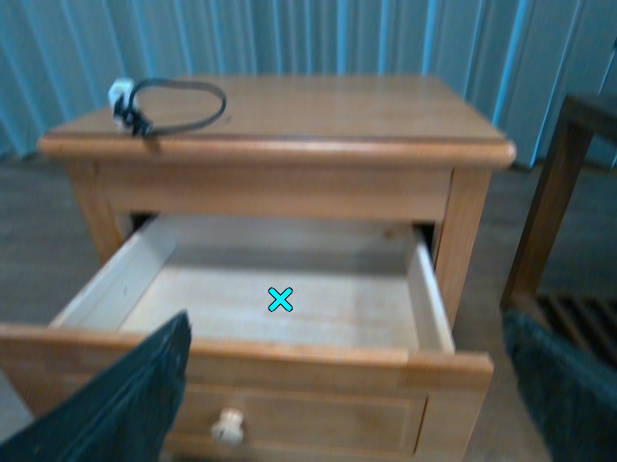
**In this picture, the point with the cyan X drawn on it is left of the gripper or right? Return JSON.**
{"answer": "left"}

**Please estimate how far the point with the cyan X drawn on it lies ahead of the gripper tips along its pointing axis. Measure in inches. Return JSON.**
{"answer_in": 11.2}

